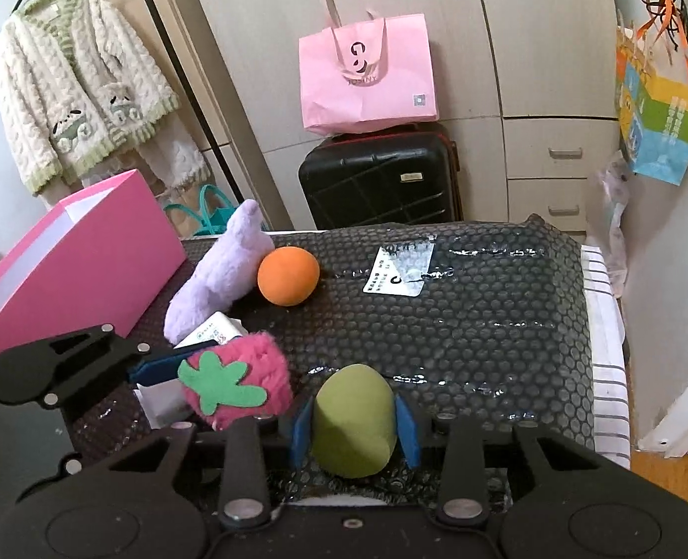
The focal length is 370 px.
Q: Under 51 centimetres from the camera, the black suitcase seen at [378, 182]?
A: No
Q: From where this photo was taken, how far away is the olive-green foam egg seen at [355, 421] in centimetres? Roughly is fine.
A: 13 centimetres
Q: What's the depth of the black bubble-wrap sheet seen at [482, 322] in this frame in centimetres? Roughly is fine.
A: 20 centimetres
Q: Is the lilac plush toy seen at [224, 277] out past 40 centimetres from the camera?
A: No
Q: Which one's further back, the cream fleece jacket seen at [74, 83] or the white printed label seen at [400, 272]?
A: The cream fleece jacket
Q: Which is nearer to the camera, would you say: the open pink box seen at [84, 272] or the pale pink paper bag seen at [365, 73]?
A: The open pink box
